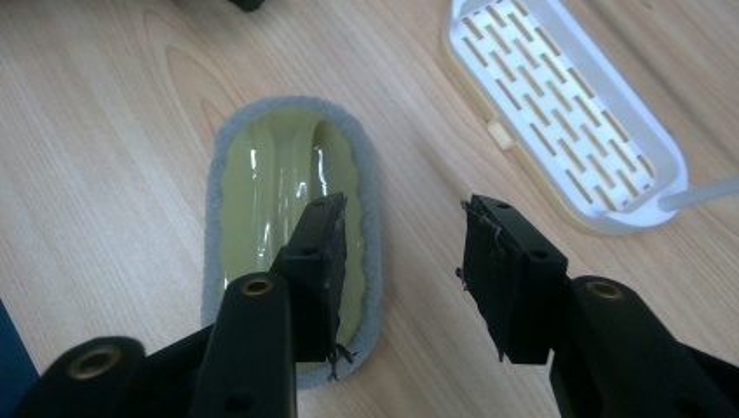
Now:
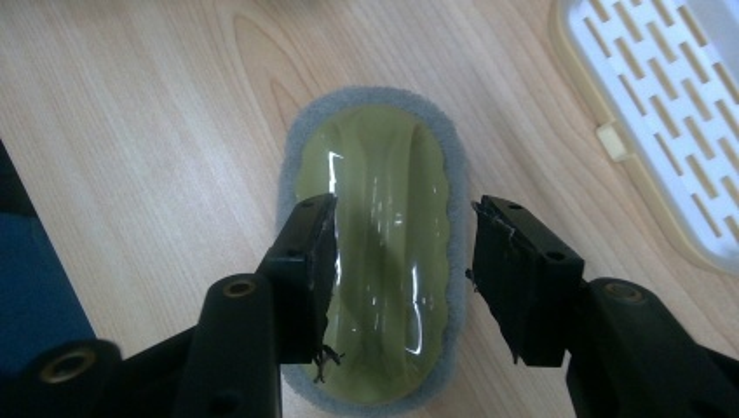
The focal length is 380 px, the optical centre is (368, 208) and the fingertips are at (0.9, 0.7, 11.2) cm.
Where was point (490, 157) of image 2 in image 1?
[400, 154]
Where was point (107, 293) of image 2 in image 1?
[39, 303]
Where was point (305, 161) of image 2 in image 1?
[230, 160]
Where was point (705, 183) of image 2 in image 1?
[575, 160]
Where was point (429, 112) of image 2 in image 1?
[338, 114]
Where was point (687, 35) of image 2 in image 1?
[545, 48]
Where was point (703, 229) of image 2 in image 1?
[578, 198]
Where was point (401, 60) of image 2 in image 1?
[317, 78]
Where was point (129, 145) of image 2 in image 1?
[66, 163]
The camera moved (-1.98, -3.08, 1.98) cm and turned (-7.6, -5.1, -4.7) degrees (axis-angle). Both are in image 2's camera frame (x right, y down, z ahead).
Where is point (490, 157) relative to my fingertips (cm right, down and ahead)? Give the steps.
In image 1: (400, 154)
Lens distortion: small
Without the rotation = (400, 154) rotated by (7.6, 5.1, 4.7) degrees = (442, 105)
Parallax in y = 105 - 157 = -52 px
Pixels from centre = 105 - 208 = -103 px
Depth = (focal length × move down - pixels from centre × move ahead) / parallax = (380 × (-3.08) - (-103) × 1.98) / (-52) = (-1170.4 - (-203.94)) / (-52) = -966.46 / (-52) = 18.6 cm
Right of the camera = (x - centre x) × depth / focal length = (490 - 368) × 18.6 / 380 = 6.0 cm
Down from the camera = (y - centre y) × depth / focal length = (157 - 208) × 18.6 / 380 = -2.5 cm
From the fingertips = (right, down, depth) - fingertips = (6.0, -2.5, 18.6) - (0.9, 0.7, 11.2) = (5.1, -3.2, 7.4) cm
Between the fingers? no
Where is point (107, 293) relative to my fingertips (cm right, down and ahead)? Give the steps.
In image 1: (39, 303)
Lens distortion: small
Without the rotation = (39, 303) rotated by (7.6, 5.1, 4.7) degrees = (95, 223)
Parallax in y = 223 - 293 = -70 px
Pixels from centre = 223 - 208 = 15 px
Depth = (focal length × move down - pixels from centre × move ahead) / parallax = (380 × (-3.08) - 15 × 1.98) / (-70) = (-1170.4 - 29.7) / (-70) = -1200.1 / (-70) = 17.1 cm
Right of the camera ≈ -11.9 cm
Down from the camera ≈ 3.9 cm
From the fingertips = (right, down, depth) - fingertips = (-11.9, 3.9, 17.1) - (0.9, 0.7, 11.2) = (-12.8, 3.2, 5.9) cm
Between the fingers? no
